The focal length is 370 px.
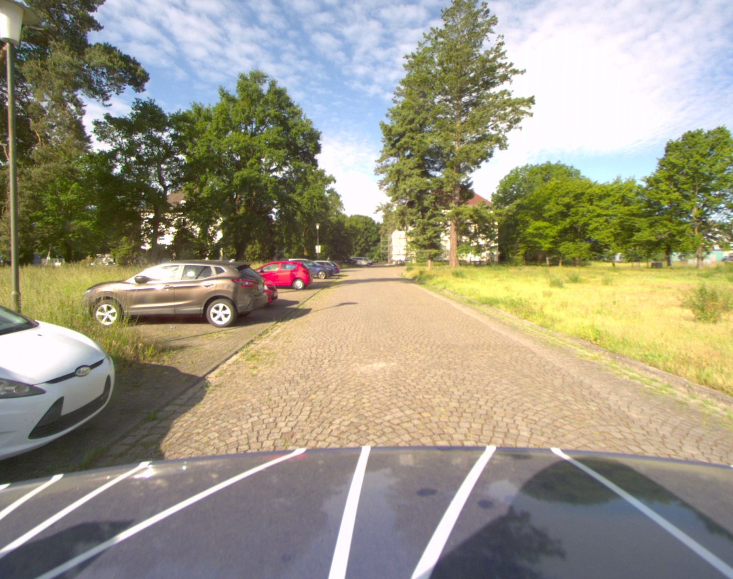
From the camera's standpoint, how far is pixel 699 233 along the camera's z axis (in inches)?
1153

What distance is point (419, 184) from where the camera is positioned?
127 feet

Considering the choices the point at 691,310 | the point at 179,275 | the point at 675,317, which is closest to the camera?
the point at 179,275

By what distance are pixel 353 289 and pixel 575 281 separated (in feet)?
41.0

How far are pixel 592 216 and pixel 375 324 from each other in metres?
40.7

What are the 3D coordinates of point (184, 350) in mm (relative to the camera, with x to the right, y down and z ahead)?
(-3576, 1186, 7327)

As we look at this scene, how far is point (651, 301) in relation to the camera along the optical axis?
41.3 feet

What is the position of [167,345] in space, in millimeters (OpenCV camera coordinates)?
(-4086, 1137, 7675)

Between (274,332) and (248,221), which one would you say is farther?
(248,221)

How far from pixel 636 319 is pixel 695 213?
2742cm

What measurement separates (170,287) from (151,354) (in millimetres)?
2685

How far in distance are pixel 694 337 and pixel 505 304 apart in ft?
15.1

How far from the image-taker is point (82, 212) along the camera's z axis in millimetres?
47214

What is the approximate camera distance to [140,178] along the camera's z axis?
3206cm

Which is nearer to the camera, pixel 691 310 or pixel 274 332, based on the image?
pixel 274 332

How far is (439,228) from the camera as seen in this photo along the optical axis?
40.5 metres

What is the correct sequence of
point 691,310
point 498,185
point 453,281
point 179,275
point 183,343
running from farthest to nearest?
point 498,185, point 453,281, point 691,310, point 179,275, point 183,343

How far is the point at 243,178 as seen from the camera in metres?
44.3

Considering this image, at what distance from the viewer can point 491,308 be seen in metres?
11.6

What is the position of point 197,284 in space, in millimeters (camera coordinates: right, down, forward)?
(-4422, -158, 9661)

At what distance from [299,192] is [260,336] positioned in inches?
1656

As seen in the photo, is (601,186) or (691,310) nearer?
(691,310)

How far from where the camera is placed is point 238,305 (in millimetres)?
8720
